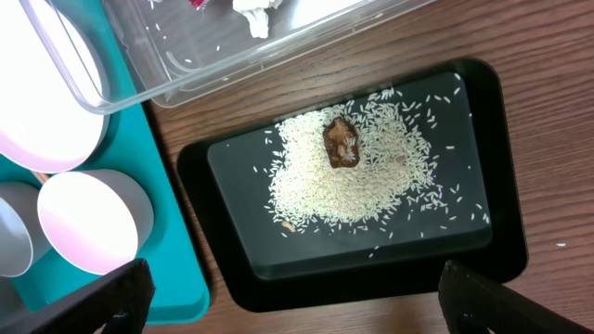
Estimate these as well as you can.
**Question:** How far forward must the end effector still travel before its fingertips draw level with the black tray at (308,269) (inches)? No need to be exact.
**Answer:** Estimated 7 inches.

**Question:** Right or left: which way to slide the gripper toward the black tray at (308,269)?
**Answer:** Right, as far as I can tell.

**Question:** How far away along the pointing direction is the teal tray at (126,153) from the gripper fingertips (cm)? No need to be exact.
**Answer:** 24 centimetres.

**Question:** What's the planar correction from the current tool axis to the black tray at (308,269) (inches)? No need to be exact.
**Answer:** It's 1 inch right and 7 inches down.

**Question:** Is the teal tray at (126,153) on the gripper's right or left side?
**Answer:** Confirmed: left.

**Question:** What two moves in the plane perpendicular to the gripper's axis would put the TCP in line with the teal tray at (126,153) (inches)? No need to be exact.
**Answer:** It's 7 inches left and 2 inches down in the gripper's frame.

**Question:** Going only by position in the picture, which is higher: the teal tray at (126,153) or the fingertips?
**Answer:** The teal tray at (126,153) is higher in the picture.

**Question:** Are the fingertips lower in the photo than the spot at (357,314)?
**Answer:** No.

